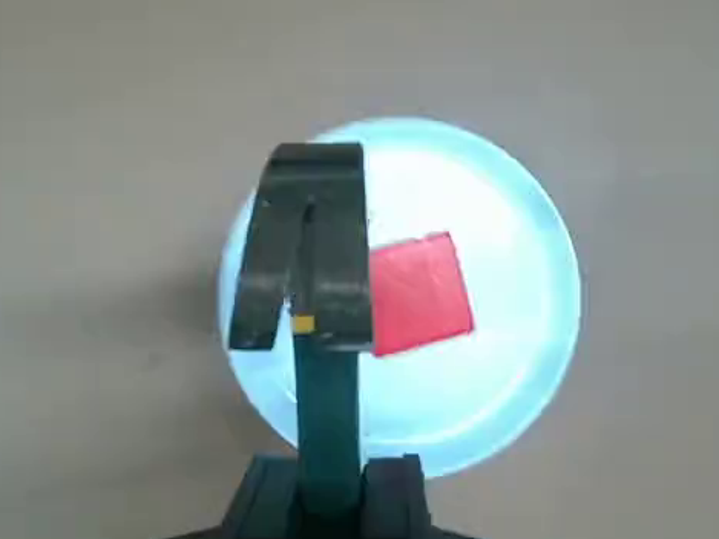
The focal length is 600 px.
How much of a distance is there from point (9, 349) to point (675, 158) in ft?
1.224

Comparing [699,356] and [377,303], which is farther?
[699,356]

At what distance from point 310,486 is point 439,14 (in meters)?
0.275

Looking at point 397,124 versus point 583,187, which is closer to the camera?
point 397,124

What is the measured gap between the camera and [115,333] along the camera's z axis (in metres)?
0.312

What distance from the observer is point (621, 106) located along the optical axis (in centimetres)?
32.6

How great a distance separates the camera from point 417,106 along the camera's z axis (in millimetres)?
320

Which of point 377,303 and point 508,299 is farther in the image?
point 508,299

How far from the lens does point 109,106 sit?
1.019 feet

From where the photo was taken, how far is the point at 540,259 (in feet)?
1.036

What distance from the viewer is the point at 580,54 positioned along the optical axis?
32.4 centimetres

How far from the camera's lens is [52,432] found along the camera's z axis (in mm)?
310

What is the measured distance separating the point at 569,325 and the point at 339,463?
226mm

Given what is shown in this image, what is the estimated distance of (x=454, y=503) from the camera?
0.322 meters

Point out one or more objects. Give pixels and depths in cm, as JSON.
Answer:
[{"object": "red cube", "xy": [419, 294], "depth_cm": 26.8}, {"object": "plate", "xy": [523, 231], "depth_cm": 31.6}, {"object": "hammer", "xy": [316, 340], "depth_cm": 10.3}]

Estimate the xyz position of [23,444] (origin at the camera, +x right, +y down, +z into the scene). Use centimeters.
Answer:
(-17.6, 9.2, 30.9)

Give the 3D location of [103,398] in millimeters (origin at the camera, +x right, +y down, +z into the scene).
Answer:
(-135, 68, 311)

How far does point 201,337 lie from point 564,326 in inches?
7.61
